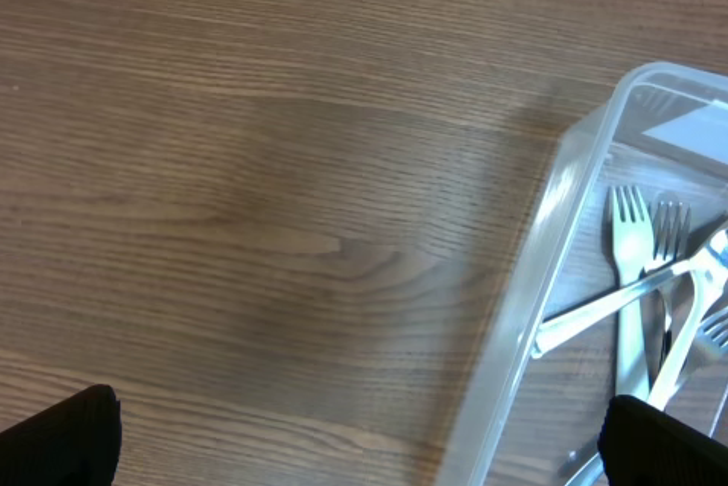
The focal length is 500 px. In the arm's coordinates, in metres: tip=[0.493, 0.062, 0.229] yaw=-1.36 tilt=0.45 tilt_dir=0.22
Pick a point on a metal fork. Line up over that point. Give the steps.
Metal fork: at (725, 328)
Going straight down, the gripper lands at: (365, 285)
Offset right in the image ≈ 0.239 m
Offset up in the image ≈ -0.027 m
Image right, in the arm's axes = (cos(yaw), sin(yaw)) = (cos(-1.36), sin(-1.36)) = (0.209, -0.978)
Image up, in the arm's axes = (-sin(yaw), cos(yaw)) = (0.978, 0.209)
Move = offset right × image right + offset up × image up = 0.239 × (0.209, -0.978) + (-0.027) × (0.978, 0.209) = (0.024, -0.239) m
Target = tip + move = (0.493, 0.062) + (0.024, -0.239) = (0.517, -0.177) m
Length of the move = √(0.024² + (-0.239)²) = 0.240 m
Lined up before moving (within 0.02 m)? 0.240 ≥ 0.02, so no
